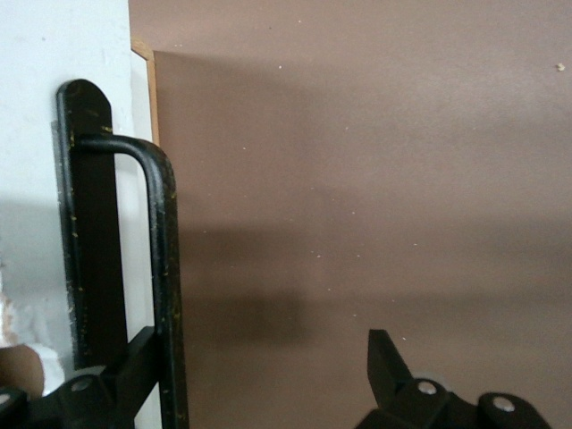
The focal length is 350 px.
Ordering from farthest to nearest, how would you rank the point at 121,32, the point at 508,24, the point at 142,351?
the point at 508,24, the point at 121,32, the point at 142,351

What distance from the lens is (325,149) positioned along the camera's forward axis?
0.913 feet

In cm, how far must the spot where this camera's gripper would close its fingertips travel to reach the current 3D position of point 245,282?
13.8

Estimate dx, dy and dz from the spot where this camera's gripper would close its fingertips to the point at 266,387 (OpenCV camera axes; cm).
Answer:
(-0.9, 8.9, 14.4)

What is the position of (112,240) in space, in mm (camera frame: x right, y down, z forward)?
(-83, 11, 162)

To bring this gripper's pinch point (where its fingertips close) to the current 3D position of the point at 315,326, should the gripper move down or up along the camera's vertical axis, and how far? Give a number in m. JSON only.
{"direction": "down", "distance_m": 0.031}

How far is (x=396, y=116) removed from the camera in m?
0.269

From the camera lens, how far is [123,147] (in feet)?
0.458

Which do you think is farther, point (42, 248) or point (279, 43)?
point (279, 43)

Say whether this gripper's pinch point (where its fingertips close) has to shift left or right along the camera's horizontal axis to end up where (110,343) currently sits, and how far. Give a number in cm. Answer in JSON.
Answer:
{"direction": "left", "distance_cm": 7.1}

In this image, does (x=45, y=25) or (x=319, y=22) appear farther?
(x=319, y=22)

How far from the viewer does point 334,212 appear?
0.930 ft

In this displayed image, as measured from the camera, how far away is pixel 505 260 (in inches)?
10.76

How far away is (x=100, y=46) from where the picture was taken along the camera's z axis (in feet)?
0.532

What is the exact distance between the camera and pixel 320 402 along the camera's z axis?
30.5 cm

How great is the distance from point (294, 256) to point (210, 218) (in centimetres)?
7.9

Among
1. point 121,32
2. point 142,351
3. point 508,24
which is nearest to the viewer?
point 142,351

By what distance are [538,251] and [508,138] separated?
0.300ft

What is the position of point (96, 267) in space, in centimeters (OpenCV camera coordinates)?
(-8.5, 2.2, 15.2)

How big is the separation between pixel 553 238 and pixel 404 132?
0.467ft

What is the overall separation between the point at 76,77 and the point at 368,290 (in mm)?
243

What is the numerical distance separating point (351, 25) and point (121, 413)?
281 mm

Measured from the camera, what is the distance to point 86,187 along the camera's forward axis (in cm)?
14.9

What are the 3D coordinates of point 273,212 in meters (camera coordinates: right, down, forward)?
(-0.012, -0.005, 0.289)

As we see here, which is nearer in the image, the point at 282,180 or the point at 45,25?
the point at 45,25

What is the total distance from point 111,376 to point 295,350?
20.9cm

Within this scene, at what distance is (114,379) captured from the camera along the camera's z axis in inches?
4.38
